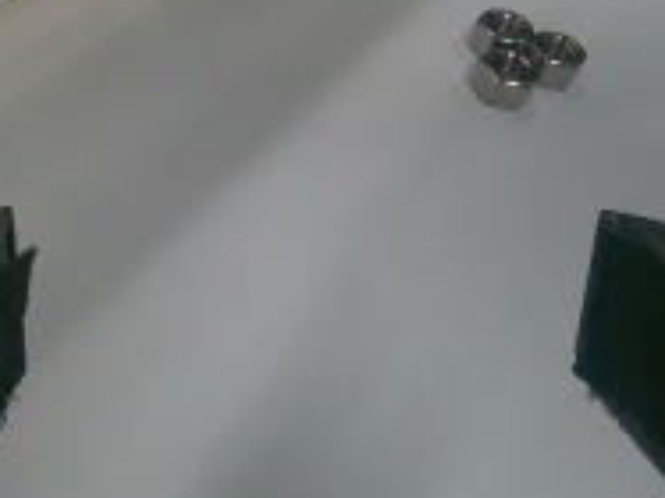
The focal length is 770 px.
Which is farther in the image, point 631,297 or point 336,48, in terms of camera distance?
point 336,48

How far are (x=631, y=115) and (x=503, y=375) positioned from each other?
13.6cm

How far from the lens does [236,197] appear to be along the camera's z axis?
24.2 centimetres

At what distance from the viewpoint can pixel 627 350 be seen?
9.7 cm

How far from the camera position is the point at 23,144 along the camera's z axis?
9.36 inches

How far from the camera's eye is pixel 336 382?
0.688ft

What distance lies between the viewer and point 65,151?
23.9 cm

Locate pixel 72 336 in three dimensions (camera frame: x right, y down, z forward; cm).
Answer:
(-7.0, 2.3, 20.1)

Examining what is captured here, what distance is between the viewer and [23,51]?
0.263 meters

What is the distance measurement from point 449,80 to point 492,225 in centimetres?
7.1

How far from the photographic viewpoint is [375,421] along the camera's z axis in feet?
0.672

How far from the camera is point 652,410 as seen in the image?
93 millimetres

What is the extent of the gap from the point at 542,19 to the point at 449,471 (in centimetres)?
21.1

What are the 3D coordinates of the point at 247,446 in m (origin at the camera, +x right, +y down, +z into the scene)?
(-0.022, 0.049, 0.193)

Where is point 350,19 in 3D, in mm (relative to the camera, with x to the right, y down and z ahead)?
(6, -93, 310)

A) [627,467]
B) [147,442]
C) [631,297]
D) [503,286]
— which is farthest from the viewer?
[503,286]

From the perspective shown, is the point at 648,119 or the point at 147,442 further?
the point at 648,119

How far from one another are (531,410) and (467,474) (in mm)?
28

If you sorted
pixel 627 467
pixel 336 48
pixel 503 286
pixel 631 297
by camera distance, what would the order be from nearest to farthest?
pixel 631 297, pixel 627 467, pixel 503 286, pixel 336 48

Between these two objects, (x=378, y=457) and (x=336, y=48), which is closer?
(x=378, y=457)

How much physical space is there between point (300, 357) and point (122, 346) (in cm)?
4.8

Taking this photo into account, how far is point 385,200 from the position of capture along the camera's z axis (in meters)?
0.253

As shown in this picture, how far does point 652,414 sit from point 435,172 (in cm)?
17.8
